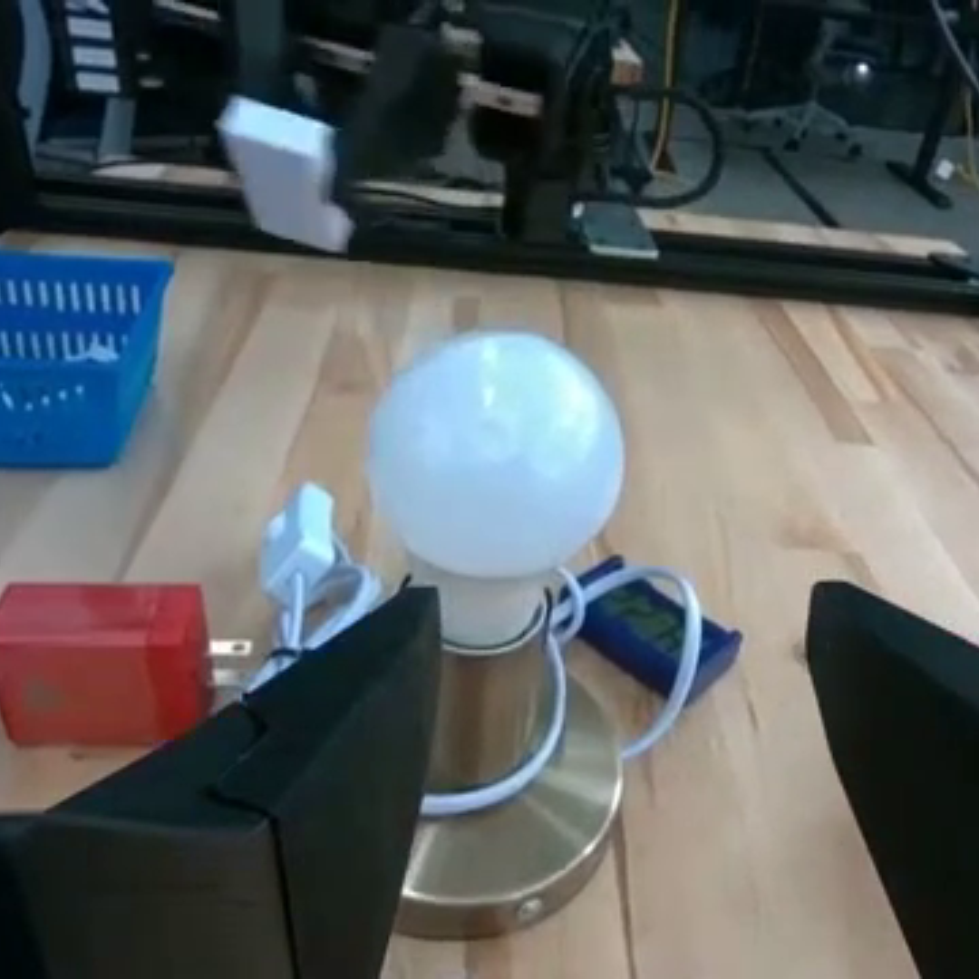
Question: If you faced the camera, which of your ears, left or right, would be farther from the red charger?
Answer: Left

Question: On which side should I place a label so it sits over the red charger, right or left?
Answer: Left

